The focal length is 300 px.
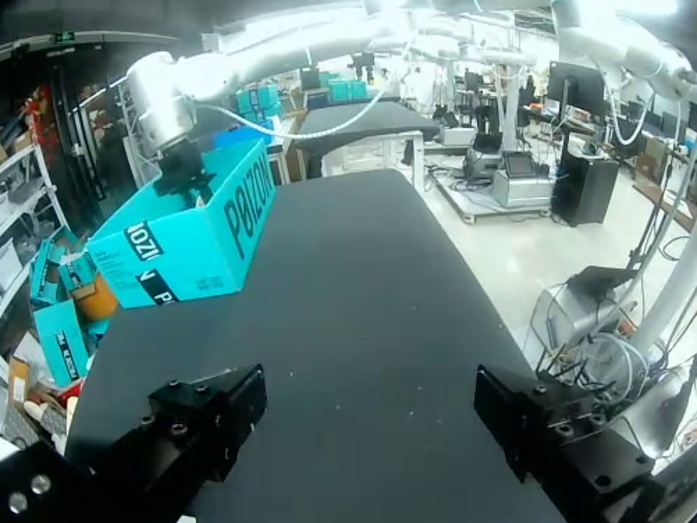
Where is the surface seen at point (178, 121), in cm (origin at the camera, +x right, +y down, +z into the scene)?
(-31.6, -25.5, 43.1)

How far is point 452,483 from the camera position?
202 mm

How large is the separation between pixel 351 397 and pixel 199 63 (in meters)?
0.59

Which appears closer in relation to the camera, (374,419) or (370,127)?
(374,419)

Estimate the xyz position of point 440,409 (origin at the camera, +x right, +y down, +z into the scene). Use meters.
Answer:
(0.093, 0.154, 0.267)

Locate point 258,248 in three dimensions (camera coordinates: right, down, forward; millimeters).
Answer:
(-174, -25, 548)

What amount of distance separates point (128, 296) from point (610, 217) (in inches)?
114.06

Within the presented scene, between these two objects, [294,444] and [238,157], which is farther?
[238,157]

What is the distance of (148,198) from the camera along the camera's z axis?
569 mm

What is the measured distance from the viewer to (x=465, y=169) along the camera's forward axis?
2.23 meters

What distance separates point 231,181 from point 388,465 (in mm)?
457

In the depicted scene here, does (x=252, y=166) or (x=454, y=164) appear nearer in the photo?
(x=252, y=166)

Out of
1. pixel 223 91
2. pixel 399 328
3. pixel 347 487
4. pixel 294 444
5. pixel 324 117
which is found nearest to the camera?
pixel 347 487

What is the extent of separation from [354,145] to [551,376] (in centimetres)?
130.6

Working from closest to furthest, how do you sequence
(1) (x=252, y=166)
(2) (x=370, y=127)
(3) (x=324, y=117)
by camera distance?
(1) (x=252, y=166) → (2) (x=370, y=127) → (3) (x=324, y=117)

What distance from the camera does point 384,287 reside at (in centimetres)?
42.4

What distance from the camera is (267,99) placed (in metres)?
1.69

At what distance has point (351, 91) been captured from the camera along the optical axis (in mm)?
2470

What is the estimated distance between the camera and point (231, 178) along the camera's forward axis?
1.466 feet

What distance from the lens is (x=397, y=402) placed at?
11.12 inches

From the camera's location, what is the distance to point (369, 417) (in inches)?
10.72

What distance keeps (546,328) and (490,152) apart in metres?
1.70

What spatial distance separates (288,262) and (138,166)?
3982 millimetres
